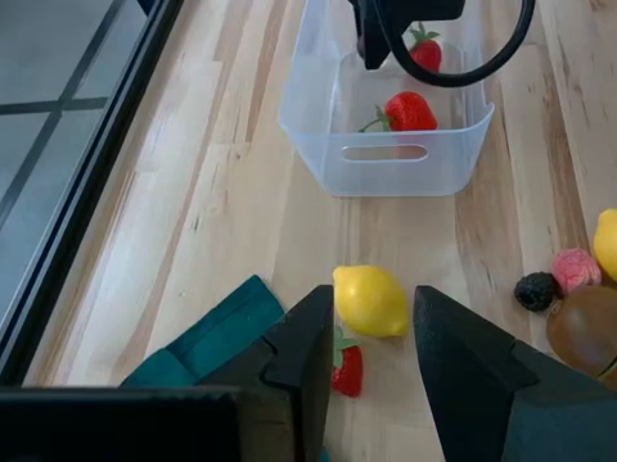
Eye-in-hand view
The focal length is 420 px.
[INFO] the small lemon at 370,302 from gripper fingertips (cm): 15.2
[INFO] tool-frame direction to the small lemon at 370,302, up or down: down
